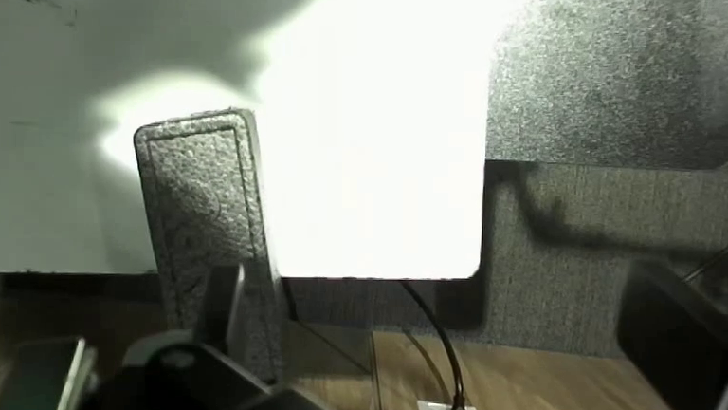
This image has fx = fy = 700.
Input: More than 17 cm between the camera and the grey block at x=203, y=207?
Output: yes
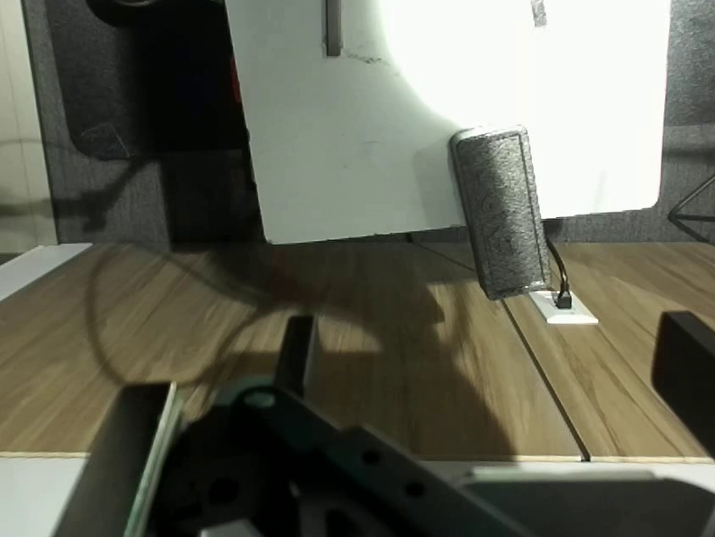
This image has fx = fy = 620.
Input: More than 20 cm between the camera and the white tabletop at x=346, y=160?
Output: yes
